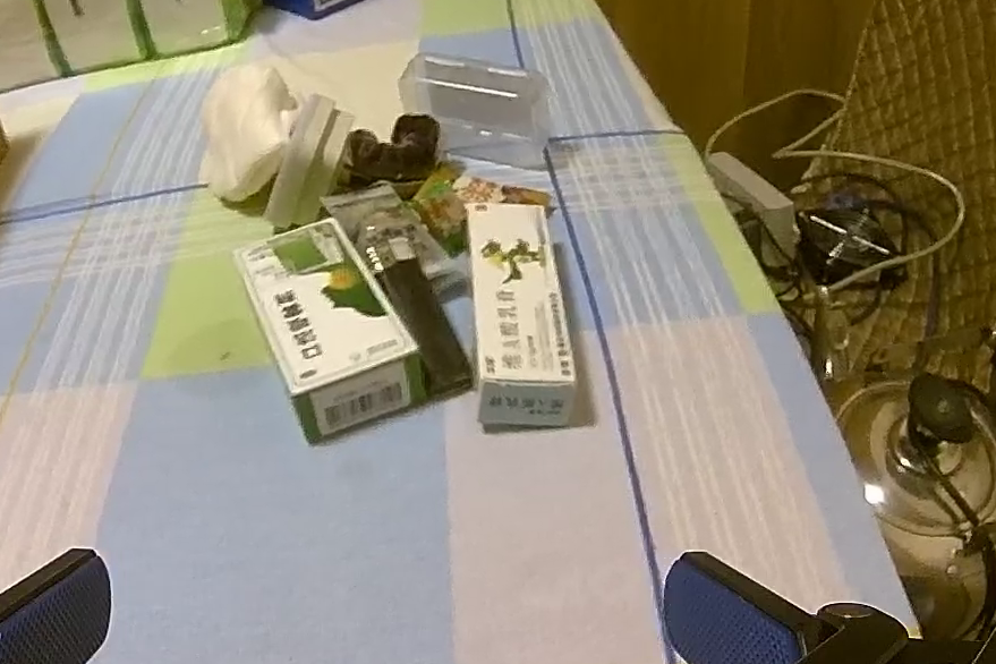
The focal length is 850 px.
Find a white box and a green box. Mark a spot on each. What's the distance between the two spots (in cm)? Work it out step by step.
White box: pixel (524, 314), depth ~ 36.5 cm
Green box: pixel (334, 337), depth ~ 36.7 cm
Difference in the image plane ~ 8.2 cm
Depth difference = 36.7 - 36.5 = 0.2 cm
Distance = sqrt(difference in the image plane**2 + depth difference**2) = sqrt(8.2**2 + 0.2**2) = 8.2 cm
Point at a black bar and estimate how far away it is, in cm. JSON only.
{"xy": [419, 308], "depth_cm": 38.5}
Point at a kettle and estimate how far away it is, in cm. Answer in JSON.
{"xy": [946, 478], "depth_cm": 45.0}
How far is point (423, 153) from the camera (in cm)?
48.1
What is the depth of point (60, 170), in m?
0.584
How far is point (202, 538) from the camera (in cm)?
33.7
